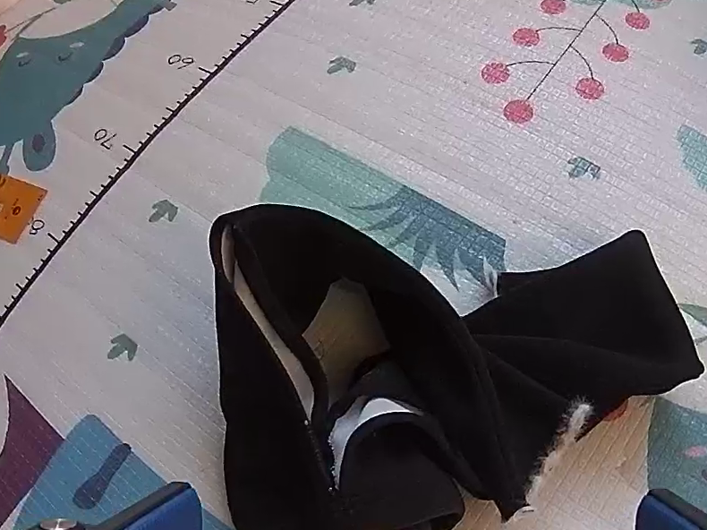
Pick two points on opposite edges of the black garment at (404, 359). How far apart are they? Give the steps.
True size ≈ 28.6 cm
Edges: (221, 400), (673, 300)
Size in the image = √((673 − 221)² + (400 − 300)²) = 463 px
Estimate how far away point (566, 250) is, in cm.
46.3
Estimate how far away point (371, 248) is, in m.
0.374
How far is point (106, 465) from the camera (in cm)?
43.2
